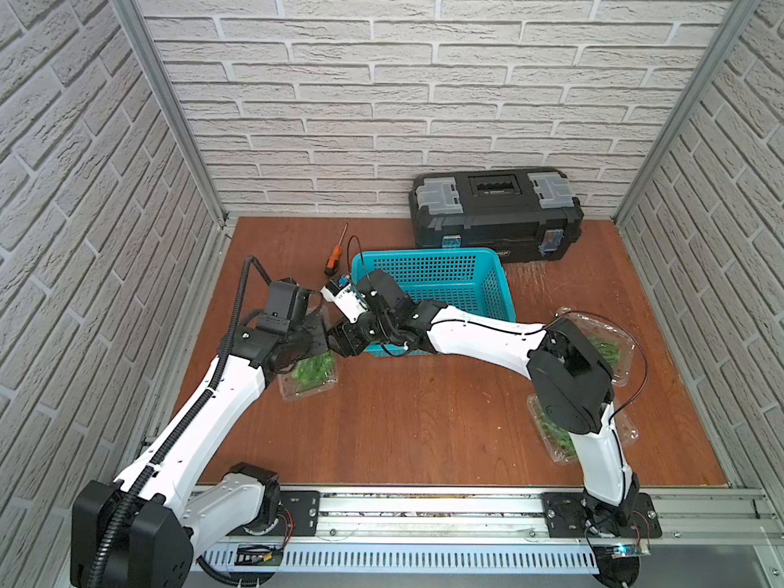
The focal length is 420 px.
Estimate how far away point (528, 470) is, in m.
0.81
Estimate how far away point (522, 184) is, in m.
1.06
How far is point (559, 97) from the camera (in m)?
0.98
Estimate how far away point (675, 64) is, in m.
0.92
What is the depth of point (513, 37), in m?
0.88
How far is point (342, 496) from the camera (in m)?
0.79
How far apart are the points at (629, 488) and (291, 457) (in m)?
0.59
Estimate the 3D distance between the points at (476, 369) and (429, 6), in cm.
76.4
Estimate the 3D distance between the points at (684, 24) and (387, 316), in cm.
84.9
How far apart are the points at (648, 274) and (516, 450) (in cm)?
64.4
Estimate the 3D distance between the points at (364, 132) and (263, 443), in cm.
74.7
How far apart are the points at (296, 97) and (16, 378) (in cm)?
74.1
